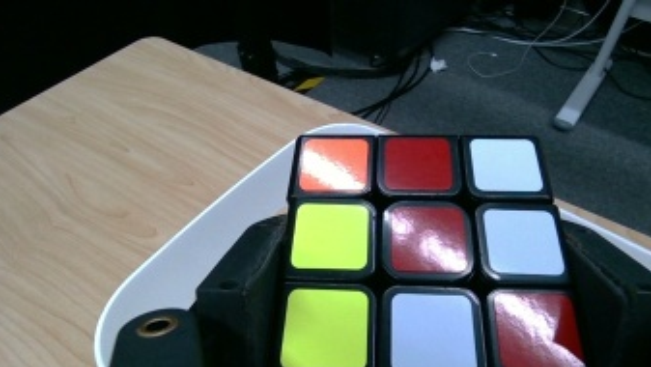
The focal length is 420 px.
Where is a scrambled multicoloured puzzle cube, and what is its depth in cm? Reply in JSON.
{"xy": [429, 342], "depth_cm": 7.8}
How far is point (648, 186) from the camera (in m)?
1.280
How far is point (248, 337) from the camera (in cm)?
7.0
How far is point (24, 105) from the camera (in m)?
0.501
